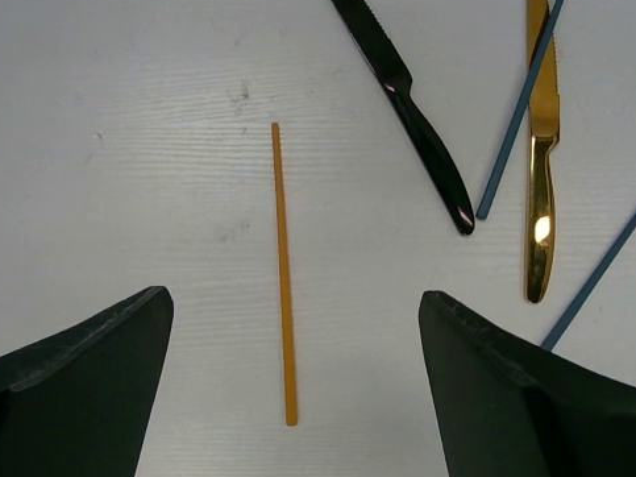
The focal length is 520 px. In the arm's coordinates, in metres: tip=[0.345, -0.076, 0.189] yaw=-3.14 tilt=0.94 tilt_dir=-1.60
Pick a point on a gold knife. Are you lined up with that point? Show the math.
Gold knife: at (539, 128)
Where the gripper would land if lowered straight down: (296, 285)
Error right in the image ≈ 0.152 m
Error up in the image ≈ 0.099 m
Image right, in the arm's axes = (cos(yaw), sin(yaw)) = (cos(-3.14), sin(-3.14)) = (-1.000, -0.002)
Image up, in the arm's axes = (-sin(yaw), cos(yaw)) = (0.002, -1.000)
Move = error right × image right + error up × image up = 0.152 × (-1.000, -0.002) + 0.099 × (0.002, -1.000) = (-0.152, -0.099) m
Goal = tip + move = (0.345, -0.076) + (-0.152, -0.099) = (0.193, -0.175) m
Distance to move = √((-0.152)² + (-0.099)²) = 0.181 m
Lined up (within 0.02 m)? 0.181 ≥ 0.02, so no
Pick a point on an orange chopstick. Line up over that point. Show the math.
Orange chopstick: at (282, 272)
Where the gripper would land if lowered straight down: (296, 285)
Error right in the image ≈ -0.008 m
Error up in the image ≈ 0.009 m
Image right, in the arm's axes = (cos(yaw), sin(yaw)) = (cos(-3.14), sin(-3.14)) = (-1.000, -0.002)
Image up, in the arm's axes = (-sin(yaw), cos(yaw)) = (0.002, -1.000)
Move = error right × image right + error up × image up = -0.008 × (-1.000, -0.002) + 0.009 × (0.002, -1.000) = (0.008, -0.009) m
Goal = tip + move = (0.345, -0.076) + (0.008, -0.009) = (0.353, -0.085) m
Distance to move = √(0.008² + (-0.009)²) = 0.012 m
Lined up already (within 0.02 m)? 0.012 < 0.02, so yes
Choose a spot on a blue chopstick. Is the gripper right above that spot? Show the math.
Blue chopstick: at (532, 75)
Where the gripper would land if lowered straight down: (296, 285)
Error right in the image ≈ 0.148 m
Error up in the image ≈ 0.132 m
Image right, in the arm's axes = (cos(yaw), sin(yaw)) = (cos(-3.14), sin(-3.14)) = (-1.000, -0.002)
Image up, in the arm's axes = (-sin(yaw), cos(yaw)) = (0.002, -1.000)
Move = error right × image right + error up × image up = 0.148 × (-1.000, -0.002) + 0.132 × (0.002, -1.000) = (-0.148, -0.132) m
Goal = tip + move = (0.345, -0.076) + (-0.148, -0.132) = (0.197, -0.208) m
Distance to move = √((-0.148)² + (-0.132)²) = 0.198 m
Lined up (within 0.02 m)? 0.198 ≥ 0.02, so no
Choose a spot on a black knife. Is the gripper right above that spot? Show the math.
Black knife: at (387, 78)
Where the gripper would land if lowered straight down: (296, 285)
Error right in the image ≈ 0.056 m
Error up in the image ≈ 0.129 m
Image right, in the arm's axes = (cos(yaw), sin(yaw)) = (cos(-3.14), sin(-3.14)) = (-1.000, -0.002)
Image up, in the arm's axes = (-sin(yaw), cos(yaw)) = (0.002, -1.000)
Move = error right × image right + error up × image up = 0.056 × (-1.000, -0.002) + 0.129 × (0.002, -1.000) = (-0.056, -0.129) m
Goal = tip + move = (0.345, -0.076) + (-0.056, -0.129) = (0.289, -0.205) m
Distance to move = √((-0.056)² + (-0.129)²) = 0.141 m
Lined up (within 0.02 m)? 0.141 ≥ 0.02, so no
